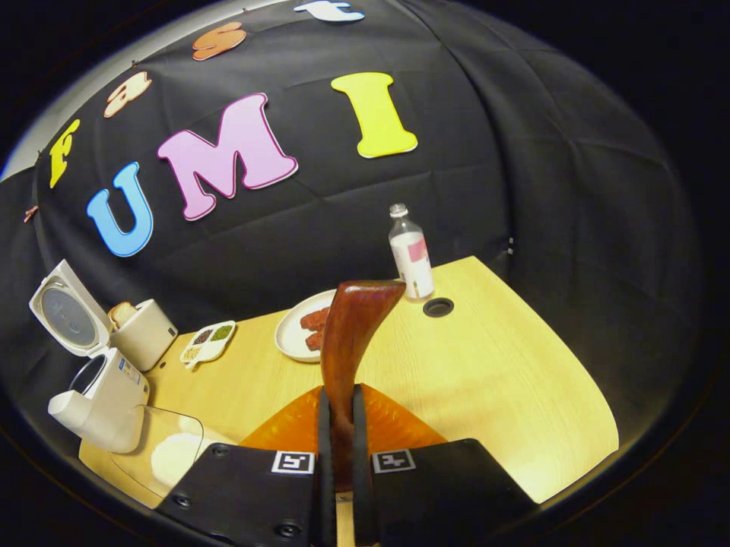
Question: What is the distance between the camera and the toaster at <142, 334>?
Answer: The camera is 44.6 cm from the toaster at <142, 334>.

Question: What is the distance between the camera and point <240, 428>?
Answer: The camera is 25.4 cm from point <240, 428>.

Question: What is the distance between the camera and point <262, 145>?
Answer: The camera is 48.2 cm from point <262, 145>.

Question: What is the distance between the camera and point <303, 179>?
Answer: The camera is 54.0 cm from point <303, 179>.

